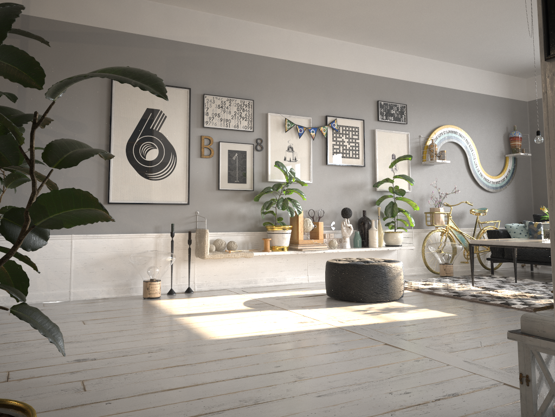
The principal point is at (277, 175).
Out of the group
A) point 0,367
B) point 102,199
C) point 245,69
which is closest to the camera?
point 0,367

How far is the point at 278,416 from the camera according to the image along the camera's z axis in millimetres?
1780

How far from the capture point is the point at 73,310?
3.88m

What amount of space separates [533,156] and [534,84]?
3.80ft

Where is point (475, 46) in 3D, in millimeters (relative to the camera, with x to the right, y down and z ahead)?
(2621, -1707, 6345)

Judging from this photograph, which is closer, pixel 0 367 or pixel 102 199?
pixel 0 367

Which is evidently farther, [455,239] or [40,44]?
[455,239]

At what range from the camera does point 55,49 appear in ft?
14.9

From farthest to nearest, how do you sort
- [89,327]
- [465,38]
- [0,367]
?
1. [465,38]
2. [89,327]
3. [0,367]

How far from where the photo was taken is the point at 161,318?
3.57 m

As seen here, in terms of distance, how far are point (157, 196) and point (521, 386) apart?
3.81 meters

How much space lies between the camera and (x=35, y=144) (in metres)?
4.38

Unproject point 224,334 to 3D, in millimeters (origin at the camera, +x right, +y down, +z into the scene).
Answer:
(-338, 1011, 3064)

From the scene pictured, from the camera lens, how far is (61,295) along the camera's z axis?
14.3ft

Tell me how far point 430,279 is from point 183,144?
3.26 meters

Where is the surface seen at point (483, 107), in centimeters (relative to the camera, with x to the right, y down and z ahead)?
(313, -104, 729)

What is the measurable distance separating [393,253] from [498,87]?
332 cm

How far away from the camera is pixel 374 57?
6.36m

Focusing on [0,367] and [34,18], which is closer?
[0,367]

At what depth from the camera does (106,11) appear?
4.78 metres

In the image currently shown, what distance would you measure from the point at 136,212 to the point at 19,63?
3629 millimetres

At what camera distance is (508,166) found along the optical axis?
7.38m

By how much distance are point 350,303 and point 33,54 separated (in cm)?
366
